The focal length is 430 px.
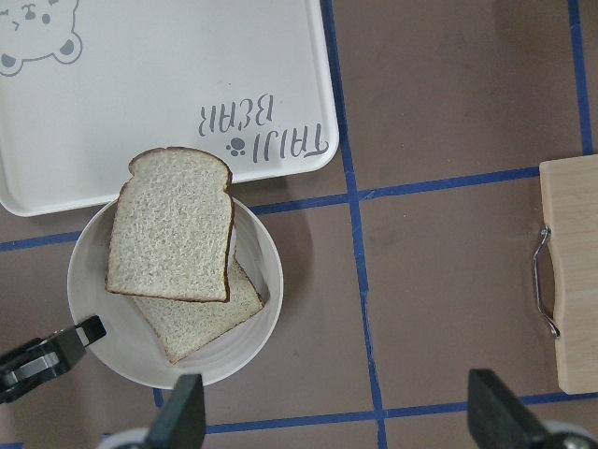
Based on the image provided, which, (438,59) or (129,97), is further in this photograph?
(129,97)

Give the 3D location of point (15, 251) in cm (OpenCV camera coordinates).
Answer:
(-32.6, 3.0, 49.4)

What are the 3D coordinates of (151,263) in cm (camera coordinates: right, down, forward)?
(-13.2, 3.4, 38.4)

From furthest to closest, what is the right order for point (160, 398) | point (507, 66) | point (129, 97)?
point (160, 398), point (129, 97), point (507, 66)

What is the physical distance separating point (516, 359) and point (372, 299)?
163mm

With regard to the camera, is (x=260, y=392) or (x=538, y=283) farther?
(x=260, y=392)

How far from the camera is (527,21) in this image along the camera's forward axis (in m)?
0.426

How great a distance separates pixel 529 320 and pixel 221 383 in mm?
338

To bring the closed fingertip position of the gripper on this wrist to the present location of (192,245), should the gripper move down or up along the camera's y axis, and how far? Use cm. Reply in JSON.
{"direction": "up", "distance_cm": 3.9}

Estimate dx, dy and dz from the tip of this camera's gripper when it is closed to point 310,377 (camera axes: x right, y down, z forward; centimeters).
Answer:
(-0.1, 11.1, 31.8)

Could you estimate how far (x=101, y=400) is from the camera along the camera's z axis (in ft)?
1.647

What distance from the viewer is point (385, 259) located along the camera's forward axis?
1.508 feet

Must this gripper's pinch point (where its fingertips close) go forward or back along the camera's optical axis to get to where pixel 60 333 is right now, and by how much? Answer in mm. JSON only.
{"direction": "forward", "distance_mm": 177}

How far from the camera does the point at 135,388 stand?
49.7 cm

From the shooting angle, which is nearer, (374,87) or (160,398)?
(374,87)

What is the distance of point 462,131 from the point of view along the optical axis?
1.447ft

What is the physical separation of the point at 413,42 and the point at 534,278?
27.0 centimetres

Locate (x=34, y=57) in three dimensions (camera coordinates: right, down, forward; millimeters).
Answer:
(-290, -182, 470)

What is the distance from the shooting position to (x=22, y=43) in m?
0.469

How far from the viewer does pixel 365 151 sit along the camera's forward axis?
451 mm

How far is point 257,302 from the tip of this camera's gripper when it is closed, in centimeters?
28.3

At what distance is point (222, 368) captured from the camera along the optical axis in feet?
1.481

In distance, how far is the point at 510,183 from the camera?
0.442 meters

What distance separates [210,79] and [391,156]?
8.09 inches

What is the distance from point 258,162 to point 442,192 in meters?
0.194

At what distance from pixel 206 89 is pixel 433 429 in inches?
17.28

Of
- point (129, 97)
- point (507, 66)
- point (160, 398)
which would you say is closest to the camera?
point (507, 66)
